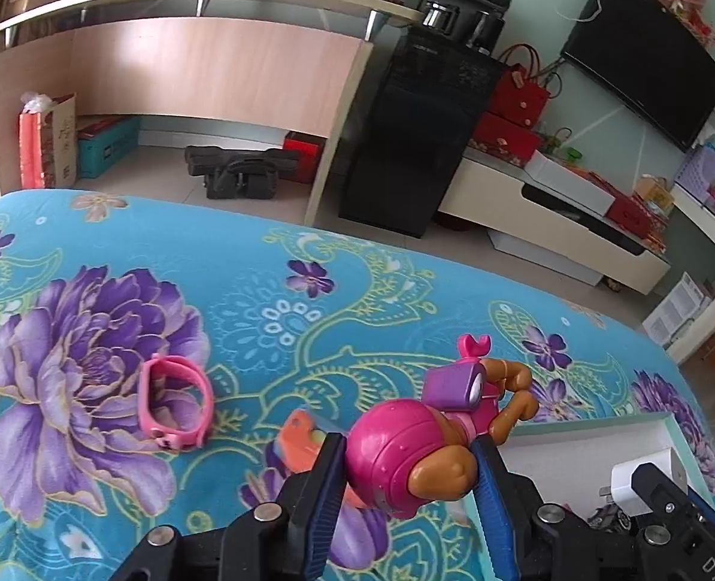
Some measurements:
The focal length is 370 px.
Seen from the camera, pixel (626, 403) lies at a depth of 31 centimeters.
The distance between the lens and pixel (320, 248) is 35 centimeters.
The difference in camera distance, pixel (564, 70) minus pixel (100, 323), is 97 centimeters.
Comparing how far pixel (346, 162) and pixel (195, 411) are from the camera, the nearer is pixel (195, 411).
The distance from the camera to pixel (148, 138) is 138 centimeters.
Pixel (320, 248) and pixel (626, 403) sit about 37 centimeters from each other.
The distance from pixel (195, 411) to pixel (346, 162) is 134 centimeters.
